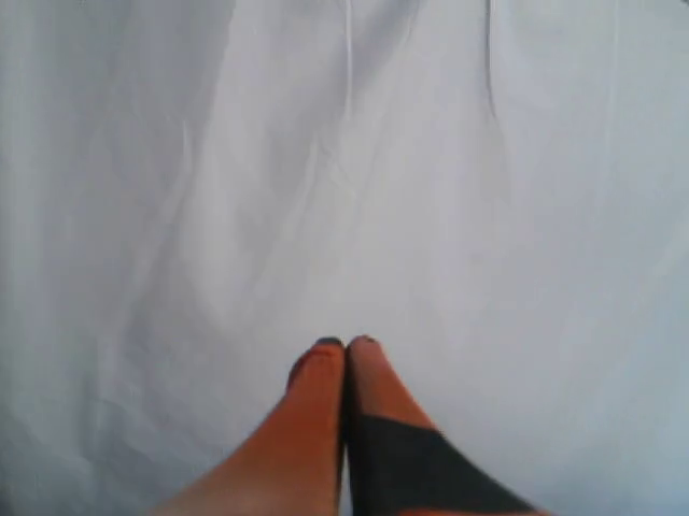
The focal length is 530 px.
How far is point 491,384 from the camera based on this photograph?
2.514 ft

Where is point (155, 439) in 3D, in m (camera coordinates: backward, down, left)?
(-0.613, 0.236, 0.216)

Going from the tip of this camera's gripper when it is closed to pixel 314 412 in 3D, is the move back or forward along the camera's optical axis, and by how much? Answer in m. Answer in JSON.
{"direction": "back", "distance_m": 0.036}

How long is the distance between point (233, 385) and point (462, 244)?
1.122 ft

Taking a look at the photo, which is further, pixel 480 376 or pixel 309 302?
pixel 480 376

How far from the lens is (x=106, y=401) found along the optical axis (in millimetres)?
586

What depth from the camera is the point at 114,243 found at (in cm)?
55.1

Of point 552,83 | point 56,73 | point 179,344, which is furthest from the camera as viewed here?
point 552,83

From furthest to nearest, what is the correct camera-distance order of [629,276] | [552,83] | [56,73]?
[629,276] > [552,83] > [56,73]

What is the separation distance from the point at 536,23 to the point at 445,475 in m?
0.718

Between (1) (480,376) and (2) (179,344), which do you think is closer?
(2) (179,344)

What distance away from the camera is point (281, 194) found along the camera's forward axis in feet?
1.988

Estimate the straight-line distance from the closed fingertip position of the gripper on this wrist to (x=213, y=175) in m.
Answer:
0.477

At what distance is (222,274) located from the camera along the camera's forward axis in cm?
59.4

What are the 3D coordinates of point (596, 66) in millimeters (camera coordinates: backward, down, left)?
(-719, -226, -341)

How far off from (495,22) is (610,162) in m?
0.270

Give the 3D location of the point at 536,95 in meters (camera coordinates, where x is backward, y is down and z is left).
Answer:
(-0.703, -0.183, -0.254)

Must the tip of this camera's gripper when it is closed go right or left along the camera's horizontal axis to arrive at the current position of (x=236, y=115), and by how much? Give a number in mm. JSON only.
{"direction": "left", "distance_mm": 115}

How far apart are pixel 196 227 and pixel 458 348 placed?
394 millimetres

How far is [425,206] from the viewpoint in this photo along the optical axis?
67.6 centimetres

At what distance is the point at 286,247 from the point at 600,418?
0.597 metres

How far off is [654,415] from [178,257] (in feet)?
2.669

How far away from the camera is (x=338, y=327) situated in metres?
0.662

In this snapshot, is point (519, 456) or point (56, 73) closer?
point (56, 73)

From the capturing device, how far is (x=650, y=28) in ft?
2.386

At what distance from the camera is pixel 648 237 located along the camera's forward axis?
0.804 m

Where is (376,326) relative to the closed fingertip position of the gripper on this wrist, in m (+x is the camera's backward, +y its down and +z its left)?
(-0.562, 0.087, -0.040)
